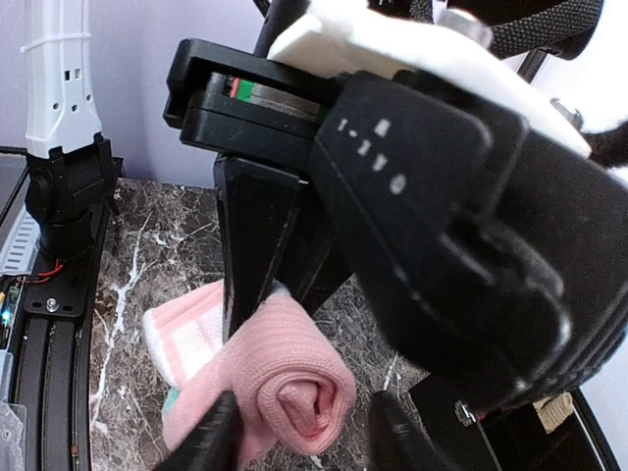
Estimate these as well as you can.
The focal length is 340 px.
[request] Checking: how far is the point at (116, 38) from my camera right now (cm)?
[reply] 37.5
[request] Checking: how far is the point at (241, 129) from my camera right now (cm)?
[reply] 8.4
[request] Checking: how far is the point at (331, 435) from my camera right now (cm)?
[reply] 8.0
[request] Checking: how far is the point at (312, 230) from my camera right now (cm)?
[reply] 11.2
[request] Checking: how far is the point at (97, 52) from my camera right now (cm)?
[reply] 37.9
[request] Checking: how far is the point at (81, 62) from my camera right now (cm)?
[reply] 21.6
